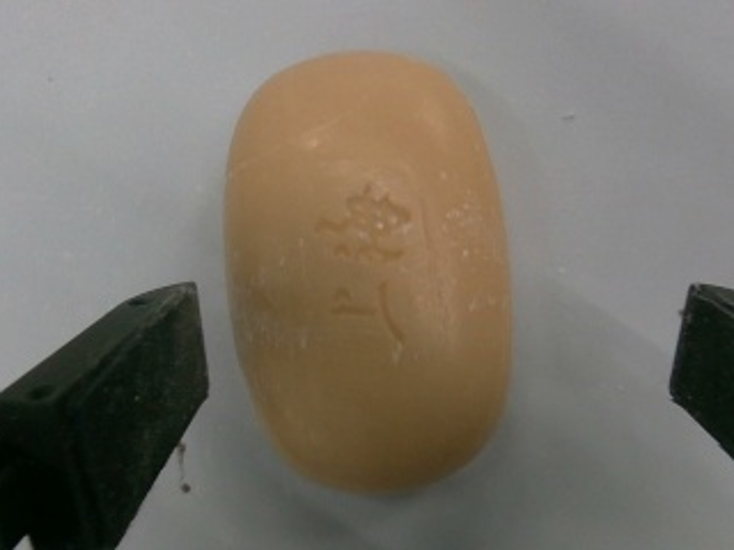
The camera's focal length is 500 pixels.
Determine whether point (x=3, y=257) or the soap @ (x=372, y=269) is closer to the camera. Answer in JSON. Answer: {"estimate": "soap @ (x=372, y=269)"}
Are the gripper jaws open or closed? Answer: The gripper jaws are open, one on each side of the soap.
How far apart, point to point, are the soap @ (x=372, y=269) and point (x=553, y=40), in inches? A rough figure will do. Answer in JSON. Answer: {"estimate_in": 3}
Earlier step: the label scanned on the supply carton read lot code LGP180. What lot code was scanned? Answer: The scanned lot code was LGP180.
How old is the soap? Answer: I can't tell the soap's age from a photo.
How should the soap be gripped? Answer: Close the jaws gently and evenly on its two long sides, since its smooth, rounded shape could slip.
